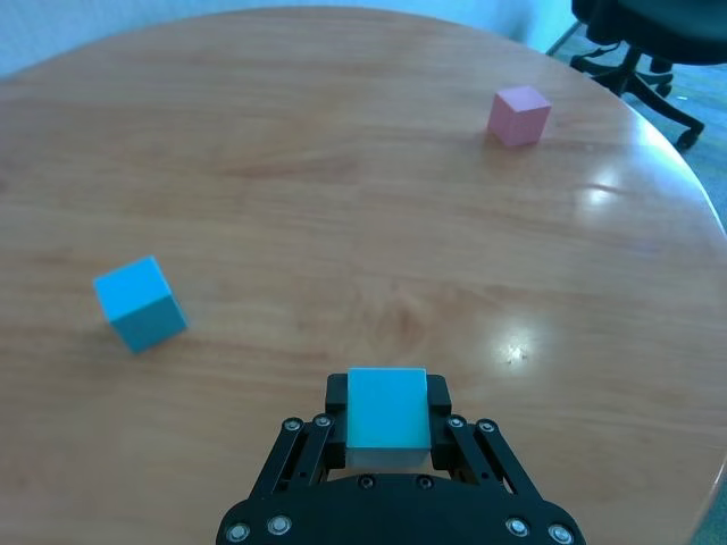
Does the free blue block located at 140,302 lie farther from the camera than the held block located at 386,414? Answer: Yep
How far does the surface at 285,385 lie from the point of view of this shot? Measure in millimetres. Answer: 216 mm from the camera.
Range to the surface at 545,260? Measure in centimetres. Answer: It's about 26.6 cm away.
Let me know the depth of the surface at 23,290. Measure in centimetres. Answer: Maybe 25.3 cm.
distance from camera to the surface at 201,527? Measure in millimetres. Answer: Looks like 177 mm.
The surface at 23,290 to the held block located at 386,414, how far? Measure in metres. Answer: I get 0.227 m.
